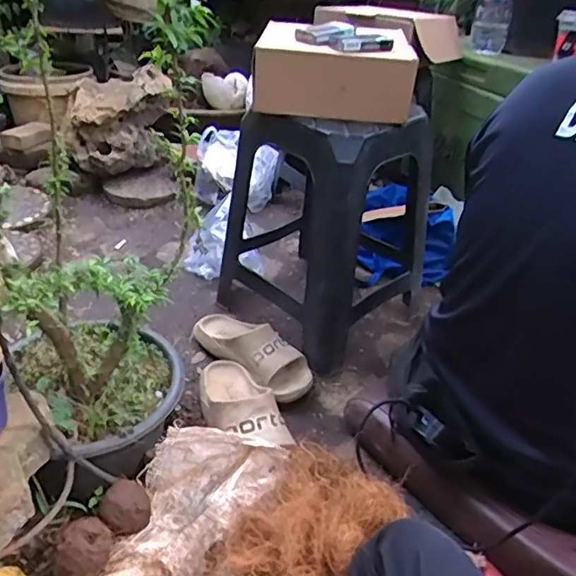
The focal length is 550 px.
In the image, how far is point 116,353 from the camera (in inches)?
30.47

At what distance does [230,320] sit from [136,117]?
0.894 metres

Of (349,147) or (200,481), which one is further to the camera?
(349,147)

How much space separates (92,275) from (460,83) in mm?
1098

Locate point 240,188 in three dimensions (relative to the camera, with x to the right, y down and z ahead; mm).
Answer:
(-105, -218, 1210)

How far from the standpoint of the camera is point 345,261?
101.9cm

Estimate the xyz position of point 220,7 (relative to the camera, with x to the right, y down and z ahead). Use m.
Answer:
(-0.273, -1.138, 2.237)

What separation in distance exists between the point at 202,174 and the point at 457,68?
781 mm

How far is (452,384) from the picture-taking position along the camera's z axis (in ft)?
2.407

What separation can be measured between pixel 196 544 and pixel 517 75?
1.163 meters

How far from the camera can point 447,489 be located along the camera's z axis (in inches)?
30.23

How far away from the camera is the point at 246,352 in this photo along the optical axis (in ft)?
3.342

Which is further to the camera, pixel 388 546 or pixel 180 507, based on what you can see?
pixel 180 507

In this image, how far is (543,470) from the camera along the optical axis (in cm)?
65.9

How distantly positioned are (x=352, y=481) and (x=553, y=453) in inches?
9.27

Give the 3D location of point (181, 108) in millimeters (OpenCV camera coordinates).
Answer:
(-337, -569, 1748)

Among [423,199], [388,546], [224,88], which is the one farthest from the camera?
[224,88]

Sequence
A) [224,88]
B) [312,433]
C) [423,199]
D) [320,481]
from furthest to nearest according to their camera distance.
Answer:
1. [224,88]
2. [423,199]
3. [312,433]
4. [320,481]

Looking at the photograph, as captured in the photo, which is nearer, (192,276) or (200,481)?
(200,481)

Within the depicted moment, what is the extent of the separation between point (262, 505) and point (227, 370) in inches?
12.02

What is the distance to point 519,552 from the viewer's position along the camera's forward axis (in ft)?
2.244

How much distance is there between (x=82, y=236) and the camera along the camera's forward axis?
5.122 ft

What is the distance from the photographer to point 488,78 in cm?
130.4
